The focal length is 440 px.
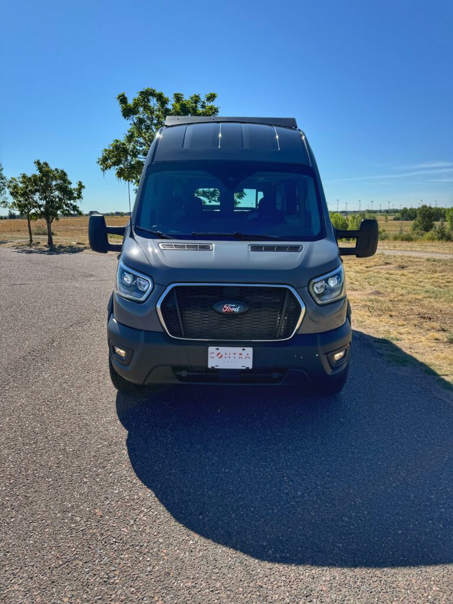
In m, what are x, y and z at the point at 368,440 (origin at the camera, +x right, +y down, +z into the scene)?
(1.10, 1.07, 3.41)

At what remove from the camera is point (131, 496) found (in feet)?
8.75

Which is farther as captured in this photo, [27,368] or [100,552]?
[27,368]

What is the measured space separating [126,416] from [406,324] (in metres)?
5.25

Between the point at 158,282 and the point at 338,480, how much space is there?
6.02 feet

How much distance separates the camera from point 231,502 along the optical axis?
2.63m

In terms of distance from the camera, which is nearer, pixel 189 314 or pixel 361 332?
pixel 189 314

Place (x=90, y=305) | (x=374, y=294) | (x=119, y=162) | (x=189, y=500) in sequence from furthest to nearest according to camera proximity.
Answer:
1. (x=119, y=162)
2. (x=374, y=294)
3. (x=90, y=305)
4. (x=189, y=500)

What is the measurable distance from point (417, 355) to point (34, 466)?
183 inches

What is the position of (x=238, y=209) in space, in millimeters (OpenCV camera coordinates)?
(107, -859, 4090)

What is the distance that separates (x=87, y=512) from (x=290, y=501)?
119cm

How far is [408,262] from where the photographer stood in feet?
53.4

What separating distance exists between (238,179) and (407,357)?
10.4ft

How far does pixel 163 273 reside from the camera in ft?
10.7

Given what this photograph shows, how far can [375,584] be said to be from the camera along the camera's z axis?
2.04m

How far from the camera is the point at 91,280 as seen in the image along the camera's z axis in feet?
40.9

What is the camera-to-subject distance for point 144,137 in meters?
26.9

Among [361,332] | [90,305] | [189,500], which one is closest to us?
[189,500]

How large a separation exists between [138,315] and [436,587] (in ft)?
7.84

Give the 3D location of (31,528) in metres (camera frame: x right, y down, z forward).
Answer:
(-1.05, 1.22, 2.37)

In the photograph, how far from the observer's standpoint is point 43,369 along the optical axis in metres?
4.92

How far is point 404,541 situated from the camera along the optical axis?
2318 millimetres

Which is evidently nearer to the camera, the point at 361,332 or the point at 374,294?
the point at 361,332
